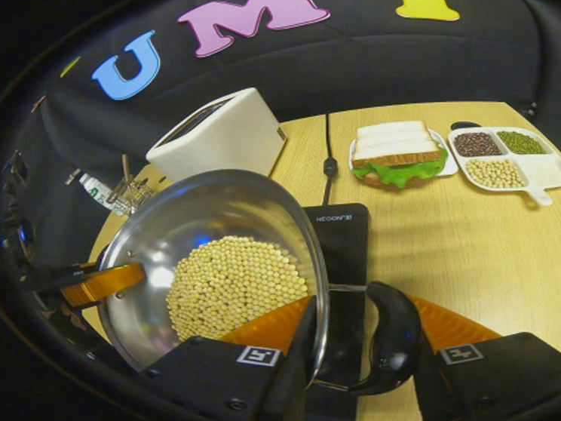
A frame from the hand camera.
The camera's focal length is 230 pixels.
Q1. Is the surface at (249, 357) nearer to the point the photo was taken from than the surface at (321, 284)? Reply YES or NO.
A1. YES

Q2. What distance is the surface at (259, 78) from the camera at, in centimeters? No need to be exact. Digits only.
A2. 56

Q3. Looking at this photo, what's the depth of the surface at (271, 346), in centimeters? No need to be exact. Digits only.
A3. 8

Q4. how far is it the surface at (259, 78) to the surface at (321, 284)
Report lengths in centimeters. No need to be exact. Digits only.
A4. 67

Q5. How far does the camera sit from the surface at (254, 120), in centimeters? No need to be exact. Digits only.
A5. 33

Q6. Which one is more distant from the lens: the surface at (345, 181) or the surface at (182, 293)?
A6. surface at (345, 181)

